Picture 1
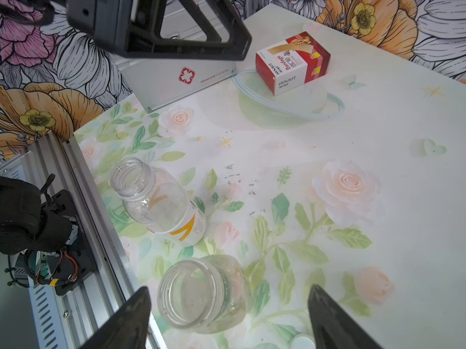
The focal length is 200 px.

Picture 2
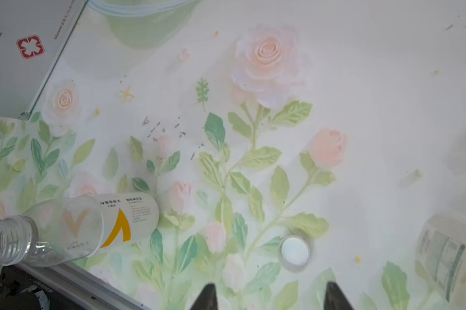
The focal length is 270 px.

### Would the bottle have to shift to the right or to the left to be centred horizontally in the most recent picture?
right

